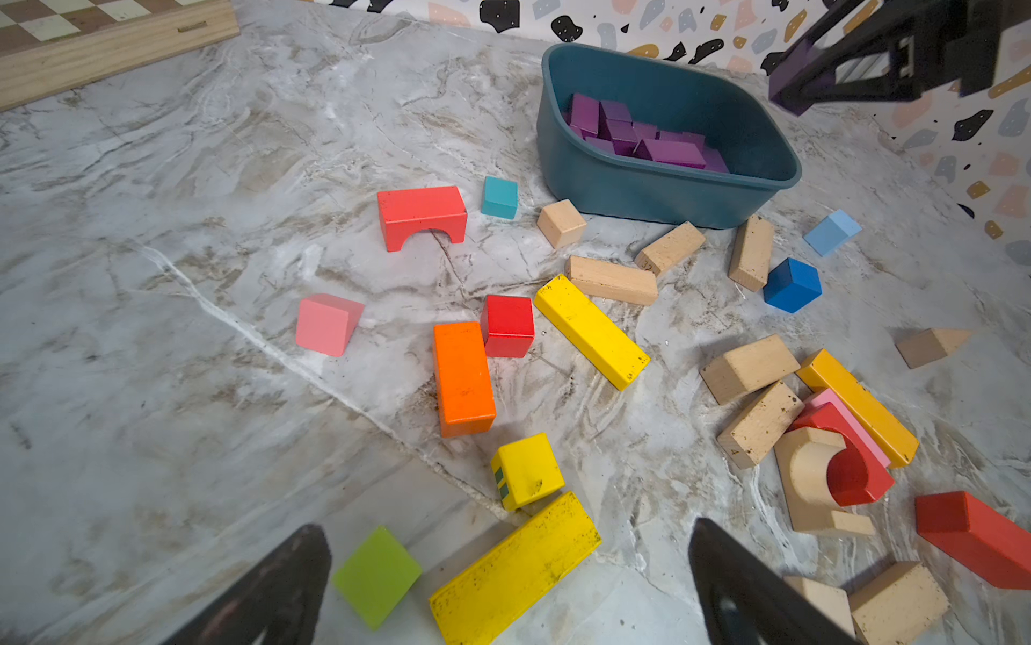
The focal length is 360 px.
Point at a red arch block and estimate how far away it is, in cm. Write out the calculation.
Pixel: (420, 209)
Endpoints: (380, 222), (466, 213)
Apparent span = sqrt((466 - 380)^2 + (222 - 213)^2) = 86 px
Physical span ≈ 5.9 cm
Depth = focal length * physical span / apparent span = 360 * 5.9 / 86 = 24.7 cm
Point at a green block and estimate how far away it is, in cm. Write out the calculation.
Pixel: (381, 572)
Endpoints: (352, 554), (401, 599)
Apparent span = sqrt((401 - 352)^2 + (599 - 554)^2) = 67 px
Physical span ≈ 2.9 cm
Depth = focal length * physical span / apparent span = 360 * 2.9 / 67 = 15.6 cm
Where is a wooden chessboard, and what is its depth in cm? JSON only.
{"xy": [126, 34], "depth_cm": 28.2}
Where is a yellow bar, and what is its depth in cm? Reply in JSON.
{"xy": [510, 579], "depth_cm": 17.5}
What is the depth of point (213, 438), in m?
0.18
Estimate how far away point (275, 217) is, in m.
0.25
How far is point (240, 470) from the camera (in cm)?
18.2
